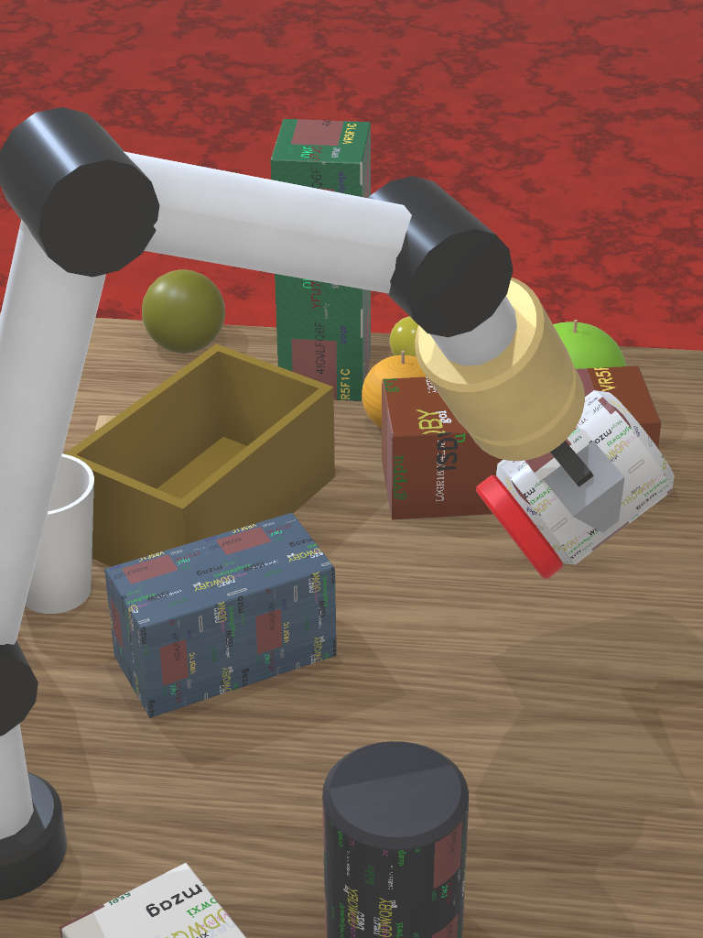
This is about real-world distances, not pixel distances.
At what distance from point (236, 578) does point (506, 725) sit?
18.8 cm

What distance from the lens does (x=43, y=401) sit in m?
0.822

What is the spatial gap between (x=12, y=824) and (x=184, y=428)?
1.293ft

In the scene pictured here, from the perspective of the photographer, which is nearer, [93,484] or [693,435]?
[93,484]

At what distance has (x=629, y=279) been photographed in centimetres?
323.7

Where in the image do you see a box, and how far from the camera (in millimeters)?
[221,613], 1066 millimeters

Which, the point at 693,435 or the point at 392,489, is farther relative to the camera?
the point at 693,435

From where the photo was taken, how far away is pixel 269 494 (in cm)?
121.7

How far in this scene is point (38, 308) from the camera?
2.623ft

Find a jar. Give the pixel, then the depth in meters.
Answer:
(544, 511), 1.015 meters

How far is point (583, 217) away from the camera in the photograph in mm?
3434

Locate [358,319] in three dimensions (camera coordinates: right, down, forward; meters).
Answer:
(0.005, -0.113, 1.325)

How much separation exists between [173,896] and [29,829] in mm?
91

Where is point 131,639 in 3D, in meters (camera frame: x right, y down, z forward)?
(-0.134, 0.104, 1.074)

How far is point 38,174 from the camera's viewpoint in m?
0.768

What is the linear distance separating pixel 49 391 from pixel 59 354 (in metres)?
0.019

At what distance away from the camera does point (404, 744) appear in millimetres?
913

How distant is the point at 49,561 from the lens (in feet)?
3.721

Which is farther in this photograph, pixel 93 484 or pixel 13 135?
pixel 93 484
